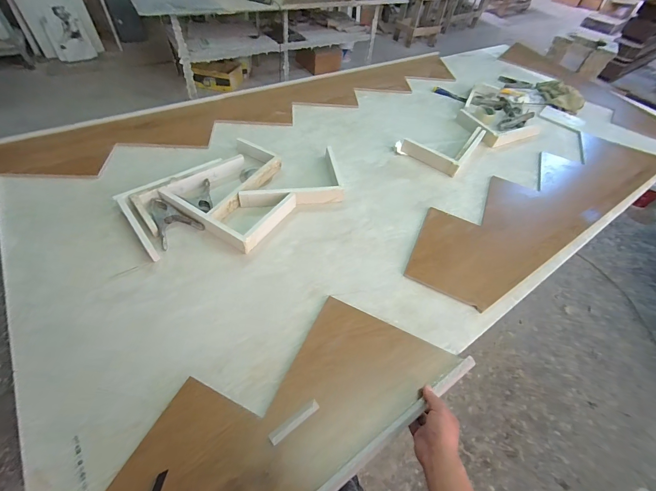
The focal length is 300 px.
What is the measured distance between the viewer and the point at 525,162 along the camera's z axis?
1163 millimetres

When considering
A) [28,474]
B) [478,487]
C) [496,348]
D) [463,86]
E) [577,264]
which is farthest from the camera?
[577,264]

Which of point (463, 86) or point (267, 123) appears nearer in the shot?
point (267, 123)

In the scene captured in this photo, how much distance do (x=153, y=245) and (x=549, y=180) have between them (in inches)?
52.31

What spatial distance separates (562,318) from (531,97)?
135.1cm

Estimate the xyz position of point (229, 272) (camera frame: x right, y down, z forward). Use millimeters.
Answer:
(-236, 65, 715)

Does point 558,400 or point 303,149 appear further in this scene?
point 558,400

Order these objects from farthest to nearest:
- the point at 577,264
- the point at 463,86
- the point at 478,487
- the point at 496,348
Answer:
the point at 577,264, the point at 496,348, the point at 463,86, the point at 478,487

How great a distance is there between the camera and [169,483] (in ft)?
1.54

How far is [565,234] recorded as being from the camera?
3.074 ft

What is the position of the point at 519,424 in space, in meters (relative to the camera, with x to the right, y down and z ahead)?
(0.916, 0.858, 1.428)

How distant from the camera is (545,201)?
1042 mm

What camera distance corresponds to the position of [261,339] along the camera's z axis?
24.68 inches

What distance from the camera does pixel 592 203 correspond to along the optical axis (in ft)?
3.51

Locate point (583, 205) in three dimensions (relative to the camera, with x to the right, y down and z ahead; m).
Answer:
(0.908, -0.142, 1.060)

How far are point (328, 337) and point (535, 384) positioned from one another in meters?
1.46

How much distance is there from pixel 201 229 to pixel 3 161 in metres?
0.65

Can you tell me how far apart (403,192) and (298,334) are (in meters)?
0.59

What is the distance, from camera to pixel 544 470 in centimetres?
132.6

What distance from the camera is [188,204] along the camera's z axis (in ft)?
2.62

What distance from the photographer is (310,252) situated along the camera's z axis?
0.77m

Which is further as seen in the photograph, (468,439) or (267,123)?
(468,439)

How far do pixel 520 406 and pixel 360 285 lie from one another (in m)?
1.38
